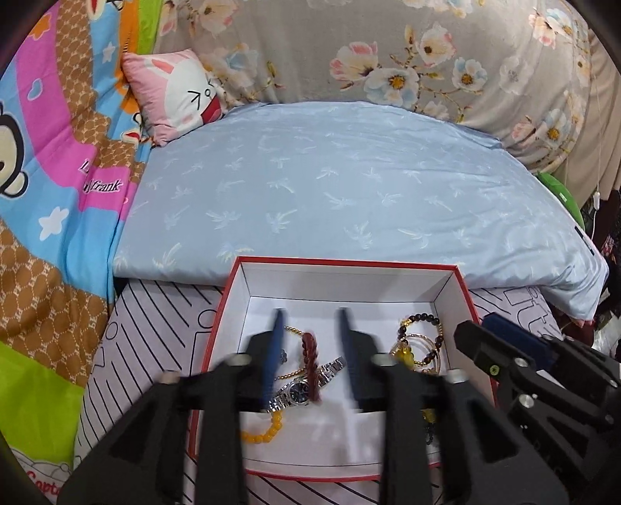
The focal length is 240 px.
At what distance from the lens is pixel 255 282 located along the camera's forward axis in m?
0.248

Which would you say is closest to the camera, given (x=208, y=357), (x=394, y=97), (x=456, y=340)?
(x=456, y=340)

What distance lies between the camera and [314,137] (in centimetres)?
55.9

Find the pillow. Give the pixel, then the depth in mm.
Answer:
(311, 183), 383 mm

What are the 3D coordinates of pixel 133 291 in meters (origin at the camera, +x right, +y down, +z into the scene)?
(-0.240, 0.054, 0.255)

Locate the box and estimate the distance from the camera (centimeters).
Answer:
[462, 295], 20.3 centimeters

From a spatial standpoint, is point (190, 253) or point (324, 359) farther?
point (190, 253)

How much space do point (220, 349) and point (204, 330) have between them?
0.069 metres

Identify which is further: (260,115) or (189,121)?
(260,115)

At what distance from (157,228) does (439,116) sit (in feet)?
3.530

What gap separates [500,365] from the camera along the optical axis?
0.240 feet

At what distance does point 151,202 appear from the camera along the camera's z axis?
0.338m

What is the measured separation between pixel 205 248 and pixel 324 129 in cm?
51.9

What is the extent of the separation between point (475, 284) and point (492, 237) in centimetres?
11.7

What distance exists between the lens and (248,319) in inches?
9.65

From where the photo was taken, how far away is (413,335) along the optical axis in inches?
8.99

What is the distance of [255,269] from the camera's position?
23.3 cm

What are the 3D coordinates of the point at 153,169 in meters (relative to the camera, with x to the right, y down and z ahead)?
(-0.355, -0.185, 0.431)

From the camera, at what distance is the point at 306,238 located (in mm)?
290
